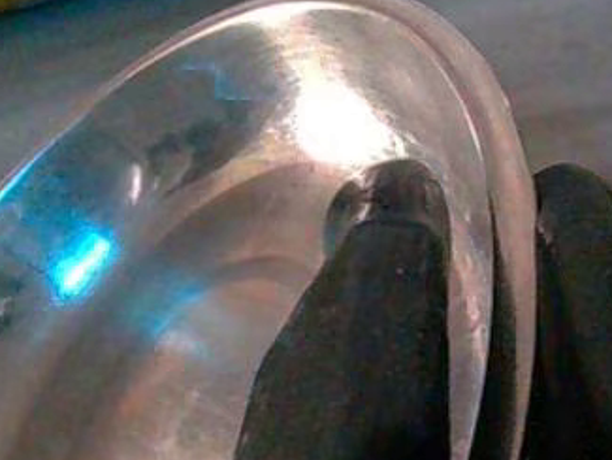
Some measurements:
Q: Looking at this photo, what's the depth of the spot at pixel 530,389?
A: approximately 73mm
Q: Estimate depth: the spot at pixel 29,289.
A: approximately 192mm
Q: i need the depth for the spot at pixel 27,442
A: approximately 179mm
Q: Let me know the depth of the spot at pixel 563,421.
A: approximately 69mm
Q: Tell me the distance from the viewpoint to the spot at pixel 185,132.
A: approximately 187mm
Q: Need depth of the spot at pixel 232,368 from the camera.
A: approximately 163mm
